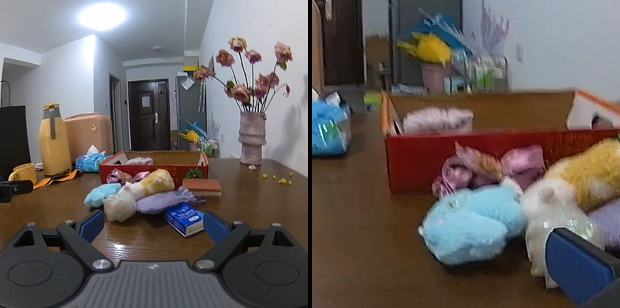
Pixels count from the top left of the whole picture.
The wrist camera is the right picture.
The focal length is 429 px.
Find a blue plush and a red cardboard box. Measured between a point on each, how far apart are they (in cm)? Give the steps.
Blue plush: pixel (473, 220), depth ≈ 32.8 cm
Red cardboard box: pixel (505, 146), depth ≈ 46.2 cm
Difference in the image plane ≈ 7.5 cm
Depth difference = 46.2 - 32.8 = 13.4 cm
Total distance = √(difference in the image plane² + depth difference²) = √(7.5² + 13.4²) = 15.4 cm
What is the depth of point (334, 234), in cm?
39.0
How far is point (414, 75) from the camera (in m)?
3.299
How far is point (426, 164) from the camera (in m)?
0.464
